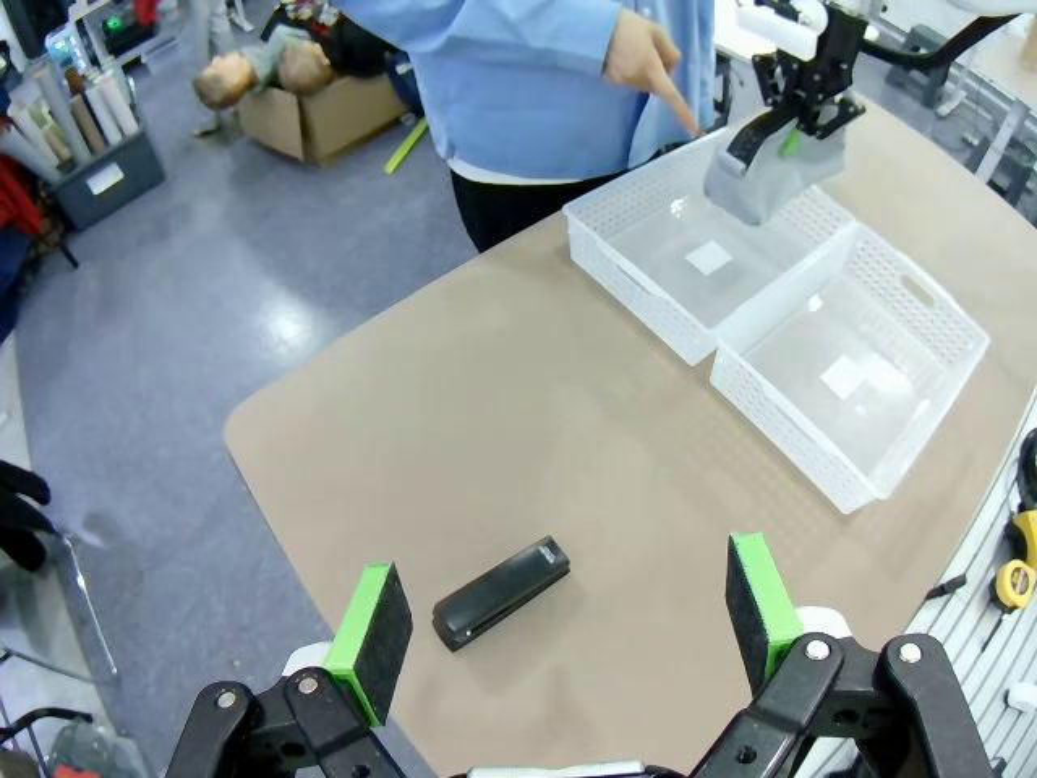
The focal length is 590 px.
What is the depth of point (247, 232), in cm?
201.4
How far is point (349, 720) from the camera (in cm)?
9.0
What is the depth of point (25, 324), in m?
1.837
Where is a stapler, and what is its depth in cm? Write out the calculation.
Pixel: (501, 595)
Edges: (438, 632), (562, 550)
Apparent size = sqrt((562 - 438)**2 + (632 - 550)**2) = 149 px
Actual size ~ 11.7 cm
Depth = focal length * actual size / apparent size = 590 * 11.7 / 149 = 46.3 cm
